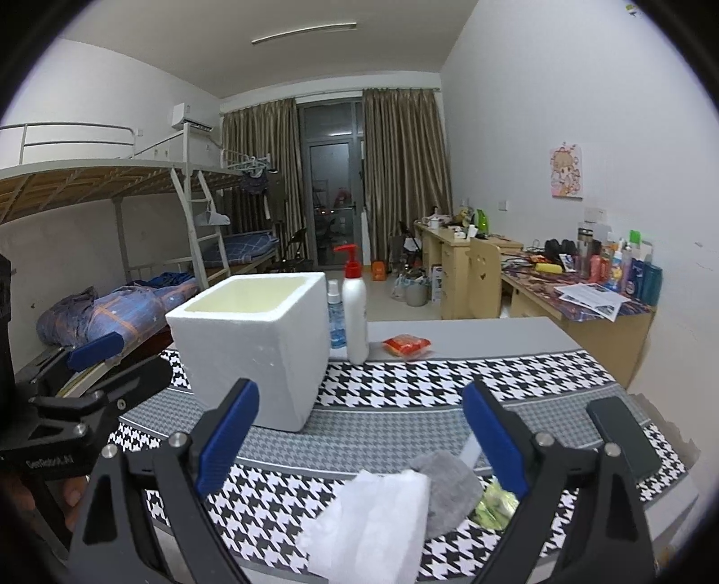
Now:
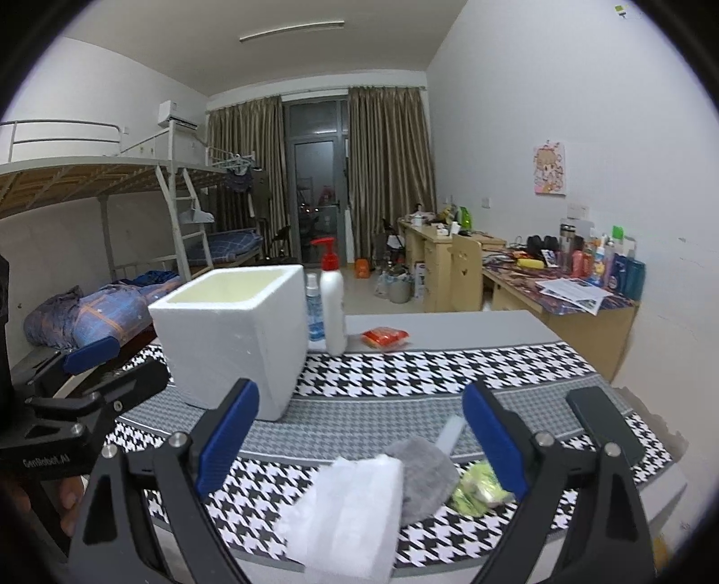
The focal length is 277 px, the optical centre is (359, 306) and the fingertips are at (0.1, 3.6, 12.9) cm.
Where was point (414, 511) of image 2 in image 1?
[438, 525]
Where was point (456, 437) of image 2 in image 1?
[480, 450]
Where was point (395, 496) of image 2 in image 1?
[421, 511]
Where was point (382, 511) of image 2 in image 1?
[407, 526]
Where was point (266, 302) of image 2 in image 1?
[290, 312]
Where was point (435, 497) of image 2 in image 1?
[459, 511]
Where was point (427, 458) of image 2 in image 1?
[451, 472]
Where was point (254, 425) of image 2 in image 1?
[275, 435]
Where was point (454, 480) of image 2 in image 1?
[477, 493]
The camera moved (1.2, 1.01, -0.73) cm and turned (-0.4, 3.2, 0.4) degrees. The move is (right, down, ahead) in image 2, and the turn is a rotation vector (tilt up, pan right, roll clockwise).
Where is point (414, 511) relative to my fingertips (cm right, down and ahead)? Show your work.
In image 1: (438, 525)
Lens distortion: too large to triangulate
Depth ~ 19.3 cm
Right of the camera ~ 4.9 cm
Down from the camera ~ 18.4 cm
From the fingertips = (right, down, depth) - fingertips = (4.9, 18.4, 19.3) - (0.1, 3.6, 12.9) = (4.8, 14.8, 6.4) cm
Is that point where the fingertips would close? no
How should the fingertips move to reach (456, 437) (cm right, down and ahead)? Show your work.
In image 1: (480, 450)
Lens distortion: too large to triangulate
Depth ~ 27.8 cm
Right of the camera ~ 11.2 cm
Down from the camera ~ 15.1 cm
From the fingertips = (right, down, depth) - fingertips = (11.2, 15.1, 27.8) - (0.1, 3.6, 12.9) = (11.1, 11.5, 14.9) cm
Is that point where the fingertips would close? no
